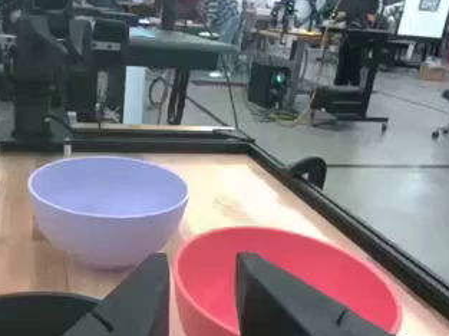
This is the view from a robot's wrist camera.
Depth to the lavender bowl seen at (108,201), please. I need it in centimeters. Approximately 50.0 cm.
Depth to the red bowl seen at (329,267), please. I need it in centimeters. Approximately 36.0 cm.
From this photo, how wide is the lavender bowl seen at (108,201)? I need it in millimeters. 125 mm
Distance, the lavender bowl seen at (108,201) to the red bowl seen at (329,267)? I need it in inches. Straight line: 9.3 in.
